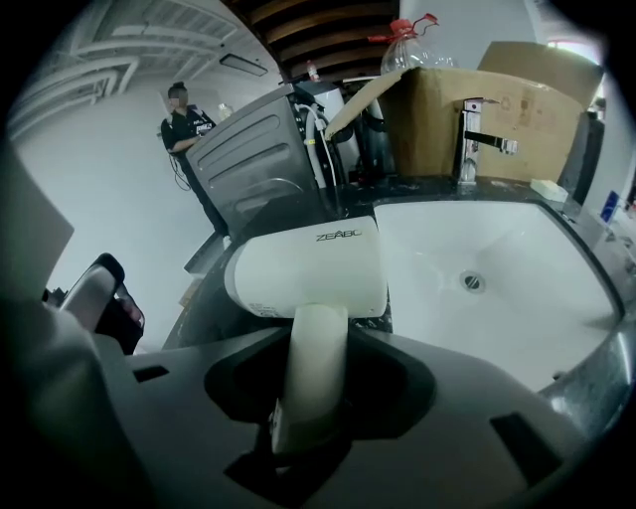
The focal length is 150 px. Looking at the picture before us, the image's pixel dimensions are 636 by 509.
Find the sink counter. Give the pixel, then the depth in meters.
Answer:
(417, 187), 0.261 meters

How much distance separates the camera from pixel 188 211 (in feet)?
4.68

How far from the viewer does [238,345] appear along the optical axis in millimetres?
63

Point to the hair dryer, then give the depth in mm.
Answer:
(309, 273), 83 mm

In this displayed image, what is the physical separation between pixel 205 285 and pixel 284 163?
1.389 ft

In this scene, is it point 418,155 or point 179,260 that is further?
point 179,260

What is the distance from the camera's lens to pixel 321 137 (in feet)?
1.35

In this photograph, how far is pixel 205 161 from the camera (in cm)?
46.3

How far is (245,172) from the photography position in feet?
1.58

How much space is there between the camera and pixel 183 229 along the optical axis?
4.520ft

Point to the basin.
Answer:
(476, 249)

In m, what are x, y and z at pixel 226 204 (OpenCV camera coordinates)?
(-0.415, -0.222, 0.599)

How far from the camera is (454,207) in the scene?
20.8 centimetres

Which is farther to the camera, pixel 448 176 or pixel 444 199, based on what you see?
pixel 448 176

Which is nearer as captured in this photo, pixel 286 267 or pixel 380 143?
pixel 286 267

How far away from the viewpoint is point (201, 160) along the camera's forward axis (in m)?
0.46

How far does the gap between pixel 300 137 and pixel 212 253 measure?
170.3 centimetres

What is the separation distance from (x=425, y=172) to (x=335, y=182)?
0.30 metres

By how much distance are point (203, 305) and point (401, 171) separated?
2.374 feet

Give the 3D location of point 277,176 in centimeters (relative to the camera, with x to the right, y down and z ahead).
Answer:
(-14.0, -26.7, 47.9)
